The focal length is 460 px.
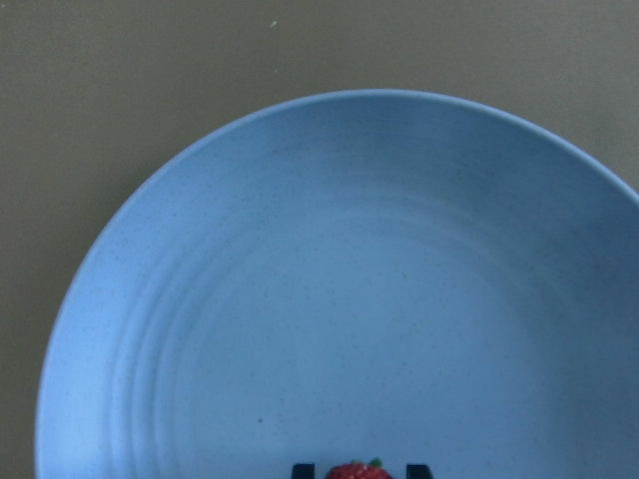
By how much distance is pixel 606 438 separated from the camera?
0.150 meters

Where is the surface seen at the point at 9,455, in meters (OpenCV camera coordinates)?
(-0.131, 0.092, 0.193)

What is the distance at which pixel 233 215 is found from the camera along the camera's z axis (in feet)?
0.577

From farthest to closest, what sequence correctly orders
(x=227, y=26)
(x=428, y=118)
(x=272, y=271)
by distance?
(x=227, y=26) > (x=272, y=271) > (x=428, y=118)

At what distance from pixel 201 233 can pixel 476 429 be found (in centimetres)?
12.1

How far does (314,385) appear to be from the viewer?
0.172m

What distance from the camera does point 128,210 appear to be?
161mm

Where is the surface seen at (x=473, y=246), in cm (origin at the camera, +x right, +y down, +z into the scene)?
(5.5, 0.3, 16.5)

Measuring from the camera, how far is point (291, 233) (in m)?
0.178

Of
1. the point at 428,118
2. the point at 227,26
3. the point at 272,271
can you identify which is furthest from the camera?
the point at 227,26

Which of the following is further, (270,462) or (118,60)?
(118,60)

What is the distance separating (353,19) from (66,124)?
5.45 inches

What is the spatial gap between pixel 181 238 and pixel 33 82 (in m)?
0.123

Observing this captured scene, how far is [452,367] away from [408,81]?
0.112 meters

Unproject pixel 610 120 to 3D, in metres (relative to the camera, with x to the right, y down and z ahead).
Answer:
(0.107, -0.044, 0.170)

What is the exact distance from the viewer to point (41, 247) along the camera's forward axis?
0.674 ft

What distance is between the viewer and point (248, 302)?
0.178 meters

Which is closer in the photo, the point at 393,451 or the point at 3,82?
the point at 393,451

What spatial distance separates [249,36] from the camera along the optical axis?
20.2 cm

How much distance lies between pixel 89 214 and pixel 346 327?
12.4 cm

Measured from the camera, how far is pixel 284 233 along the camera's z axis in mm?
178

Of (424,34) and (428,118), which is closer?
(428,118)

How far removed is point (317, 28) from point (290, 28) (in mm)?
12
